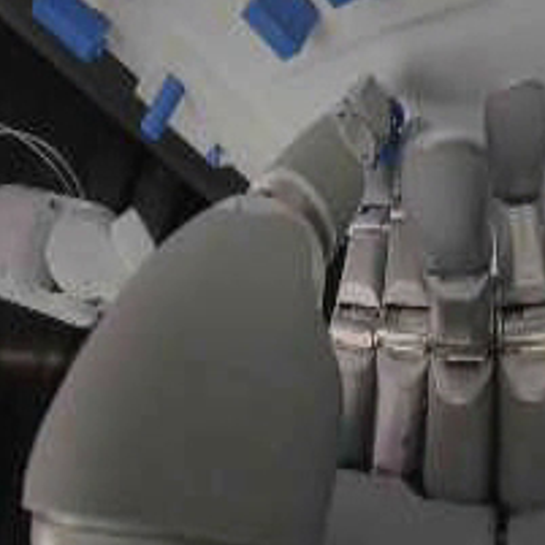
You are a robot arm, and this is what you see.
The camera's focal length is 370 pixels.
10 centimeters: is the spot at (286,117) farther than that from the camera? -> yep
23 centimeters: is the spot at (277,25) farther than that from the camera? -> nope
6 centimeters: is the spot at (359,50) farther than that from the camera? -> yep
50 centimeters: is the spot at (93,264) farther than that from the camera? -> nope
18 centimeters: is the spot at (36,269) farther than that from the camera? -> yep
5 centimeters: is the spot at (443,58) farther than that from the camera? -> yep
